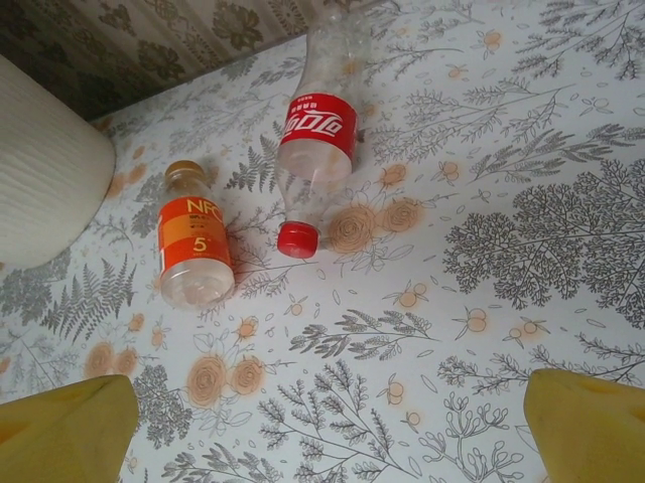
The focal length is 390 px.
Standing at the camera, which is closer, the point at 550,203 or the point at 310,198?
the point at 550,203

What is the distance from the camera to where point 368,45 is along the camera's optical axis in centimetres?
40.4

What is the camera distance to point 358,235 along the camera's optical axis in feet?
1.029

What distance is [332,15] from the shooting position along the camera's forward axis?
382 mm

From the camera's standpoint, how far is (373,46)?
15.70 inches

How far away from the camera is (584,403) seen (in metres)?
0.074

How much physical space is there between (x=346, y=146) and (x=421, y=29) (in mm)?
166

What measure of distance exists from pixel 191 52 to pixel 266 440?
510 mm

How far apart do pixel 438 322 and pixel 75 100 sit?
2.298ft

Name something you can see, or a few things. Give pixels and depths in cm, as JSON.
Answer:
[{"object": "cream bin", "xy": [45, 192], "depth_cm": 45.6}, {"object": "orange label", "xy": [194, 253], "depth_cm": 31.1}]

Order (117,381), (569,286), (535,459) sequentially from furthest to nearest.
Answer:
(569,286) > (535,459) > (117,381)

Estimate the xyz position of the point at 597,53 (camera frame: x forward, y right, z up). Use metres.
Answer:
(0.285, 0.199, 0.137)

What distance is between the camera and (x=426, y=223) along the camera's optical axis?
0.290 m

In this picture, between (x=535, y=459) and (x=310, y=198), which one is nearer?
(x=535, y=459)

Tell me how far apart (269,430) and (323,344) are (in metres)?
0.071

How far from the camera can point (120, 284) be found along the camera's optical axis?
1.403 feet

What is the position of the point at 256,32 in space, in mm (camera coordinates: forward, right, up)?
(511, -90, 273)

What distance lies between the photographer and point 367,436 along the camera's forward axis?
0.815ft
